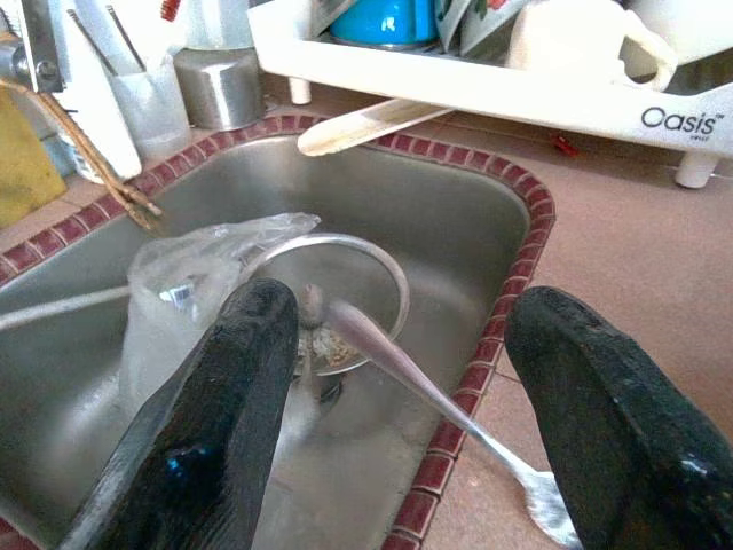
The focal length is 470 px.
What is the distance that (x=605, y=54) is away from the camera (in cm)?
35.4

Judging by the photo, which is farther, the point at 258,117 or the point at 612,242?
the point at 258,117

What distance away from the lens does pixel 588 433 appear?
0.236ft

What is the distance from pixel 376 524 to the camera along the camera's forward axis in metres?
0.343

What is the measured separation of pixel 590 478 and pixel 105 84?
0.419m

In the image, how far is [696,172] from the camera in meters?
0.354

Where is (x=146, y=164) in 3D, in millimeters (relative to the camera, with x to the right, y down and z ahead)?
(-207, -99, 418)

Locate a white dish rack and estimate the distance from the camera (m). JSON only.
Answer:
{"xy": [514, 79], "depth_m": 0.366}

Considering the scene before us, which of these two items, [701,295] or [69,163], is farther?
[69,163]

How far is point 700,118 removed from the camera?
0.321 m

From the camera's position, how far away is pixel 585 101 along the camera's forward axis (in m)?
0.350

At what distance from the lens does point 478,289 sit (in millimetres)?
458

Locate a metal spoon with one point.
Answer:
(401, 368)

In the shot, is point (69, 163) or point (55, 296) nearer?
point (55, 296)

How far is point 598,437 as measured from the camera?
6.9cm

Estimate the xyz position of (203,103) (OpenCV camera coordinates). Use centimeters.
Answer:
(-17.0, -17.0, 46.0)

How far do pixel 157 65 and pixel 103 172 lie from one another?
11.0 cm

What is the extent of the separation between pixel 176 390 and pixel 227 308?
0.089 feet

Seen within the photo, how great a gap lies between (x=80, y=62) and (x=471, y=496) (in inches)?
15.20
